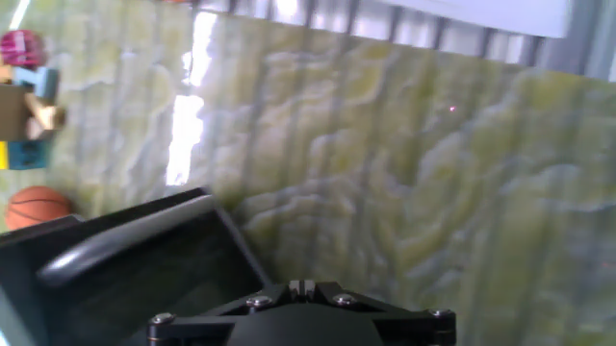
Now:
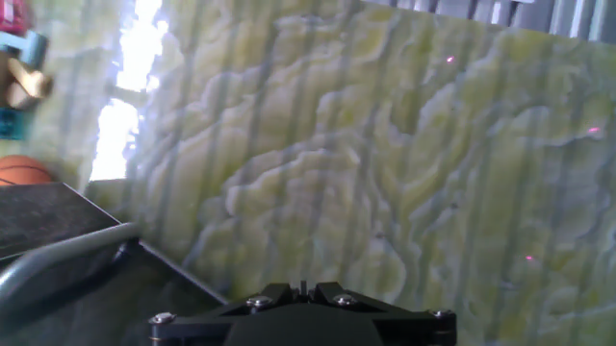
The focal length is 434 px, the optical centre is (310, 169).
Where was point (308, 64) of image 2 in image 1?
[299, 105]
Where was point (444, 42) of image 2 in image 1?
[449, 84]
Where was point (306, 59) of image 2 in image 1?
[297, 98]
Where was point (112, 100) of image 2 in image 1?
[117, 133]
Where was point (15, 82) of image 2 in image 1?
[32, 116]
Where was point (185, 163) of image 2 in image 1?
hidden
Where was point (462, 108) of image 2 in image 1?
[470, 160]
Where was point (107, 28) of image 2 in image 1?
[108, 62]
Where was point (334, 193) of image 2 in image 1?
[325, 241]
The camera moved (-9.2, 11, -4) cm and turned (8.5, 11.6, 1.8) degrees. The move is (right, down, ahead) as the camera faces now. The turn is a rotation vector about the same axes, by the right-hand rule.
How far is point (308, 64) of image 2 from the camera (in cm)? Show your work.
Same point in image 1: (299, 105)
Lens distortion: small
With the camera's turn undone = (299, 105) rotated by (-8.5, -11.6, -1.8) degrees = (209, 171)
Disparity in y = 171 - 64 = 107 px
Pixels from centre = 171 - 169 = 2 px
Depth = (focal length * move down - pixels from centre * move ahead) / disparity = (434 * 11 - 2 * (-4)) / 107 = (4774 - (-8)) / 107 = 4782 / 107 = 44.7 cm
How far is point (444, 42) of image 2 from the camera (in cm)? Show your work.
Same point in image 1: (449, 84)
Lens distortion: small
With the camera's turn undone = (449, 84) rotated by (-8.5, -11.6, -1.8) degrees = (354, 149)
Disparity in y = 149 - 42 = 107 px
Pixels from centre = 149 - 169 = -20 px
Depth = (focal length * move down - pixels from centre * move ahead) / disparity = (434 * 11 - (-20) * (-4)) / 107 = (4774 - 80) / 107 = 4694 / 107 = 43.9 cm
